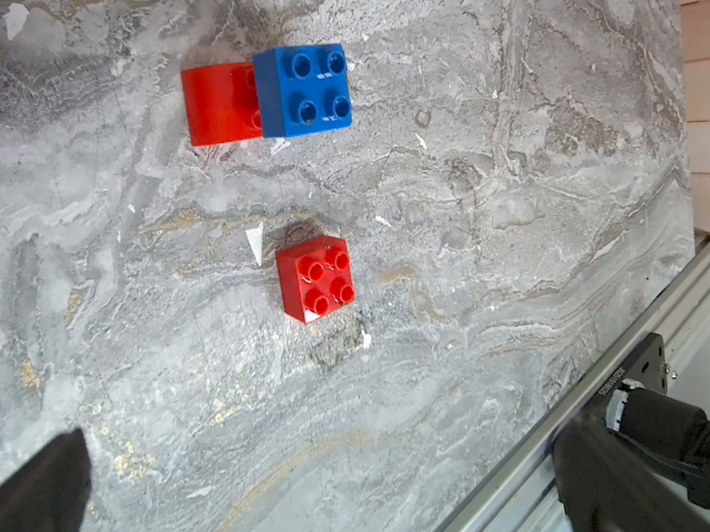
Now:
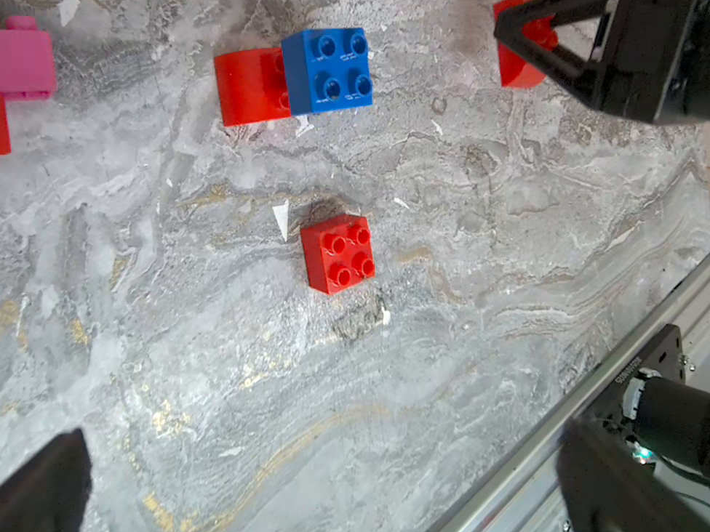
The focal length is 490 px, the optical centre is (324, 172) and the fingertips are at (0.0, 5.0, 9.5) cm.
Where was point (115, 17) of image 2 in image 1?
[69, 29]
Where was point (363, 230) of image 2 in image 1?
[342, 254]
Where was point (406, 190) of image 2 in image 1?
[388, 207]
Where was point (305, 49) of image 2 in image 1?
[278, 68]
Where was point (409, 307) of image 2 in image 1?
[390, 329]
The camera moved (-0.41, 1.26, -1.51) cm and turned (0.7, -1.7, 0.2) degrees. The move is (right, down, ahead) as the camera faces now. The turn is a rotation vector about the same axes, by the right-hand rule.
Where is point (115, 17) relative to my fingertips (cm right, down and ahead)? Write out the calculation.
Match in image 1: (69, 29)
Lens distortion: small
With the camera's turn undone = (69, 29) rotated by (-0.7, 1.7, -0.2) degrees = (88, 38)
Disparity in x = 88 − 115 = -27 px
Pixels from centre = 88 − 324 = -236 px
Depth = (focal length × move right − pixels from centre × move ahead) / disparity = (490 × (-0.41) − (-236) × (-1.51)) / (-27) = (-200.9 − 356.36) / (-27) = -557.26 / (-27) = 20.6 cm
Right of the camera ≈ -8.8 cm
Down from the camera ≈ -6.1 cm
From the fingertips = (right, down, depth) − fingertips = (-8.8, -6.1, 20.6) − (0.0, 5.0, 9.5) = (-8.8, -11.1, 11.1) cm
Between the fingers? no
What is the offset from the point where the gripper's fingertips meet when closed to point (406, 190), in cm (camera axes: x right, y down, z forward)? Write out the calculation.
Match in image 1: (388, 207)
Lens distortion: small
With the camera's turn undone = (388, 207) rotated by (-0.7, 1.7, -0.2) degrees = (403, 213)
Disparity in y = 213 − 190 = 23 px
Pixels from centre = 213 − 172 = 41 px
Depth = (focal length × move down − pixels from centre × move ahead) / disparity = (490 × 1.26 − 41 × (-1.51)) / 23 = (617.4 − (-61.91)) / 23 = 679.31 / 23 = 29.5 cm
Right of the camera = (x − centre x) × depth / focal length = (406 − 324) × 29.5 / 490 = 4.9 cm
Down from the camera = (y − centre y) × depth / focal length = (190 − 172) × 29.5 / 490 = 1.1 cm
From the fingertips = (right, down, depth) − fingertips = (4.9, 1.1, 29.5) − (0.0, 5.0, 9.5) = (4.9, -3.9, 20.0) cm
Between the fingers? no
